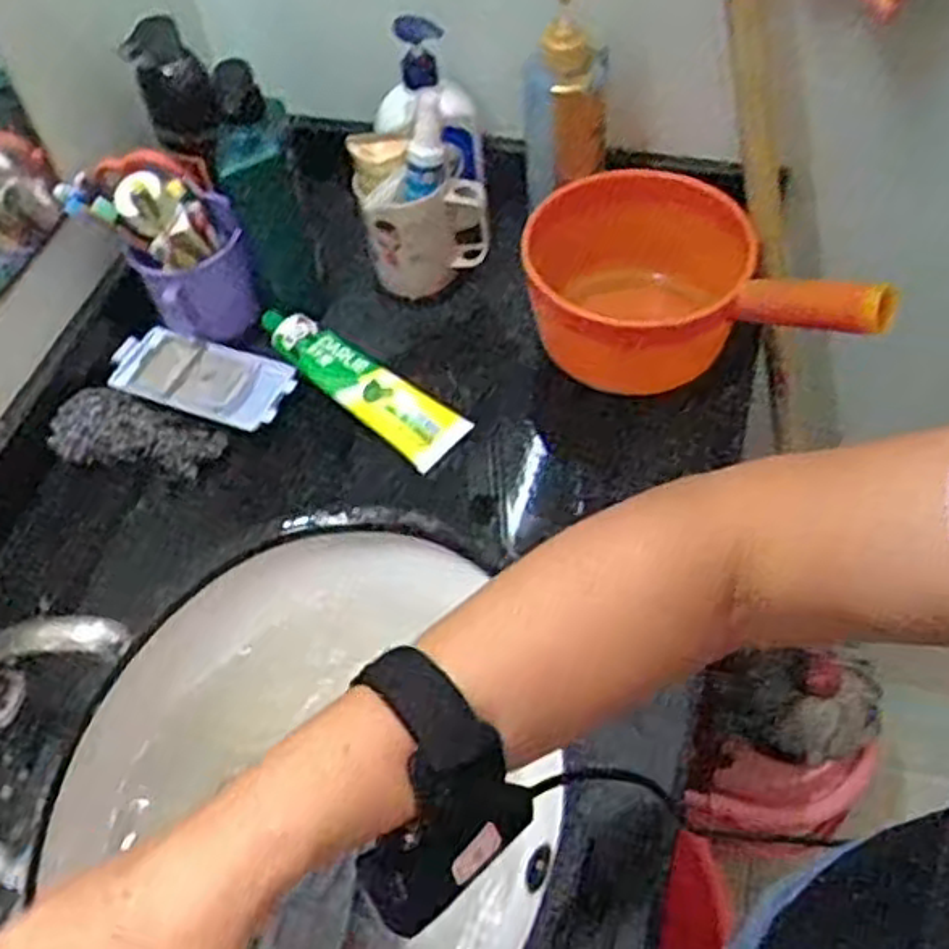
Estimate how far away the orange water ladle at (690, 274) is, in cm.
73.6
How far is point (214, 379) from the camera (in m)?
0.771
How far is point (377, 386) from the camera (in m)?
0.748
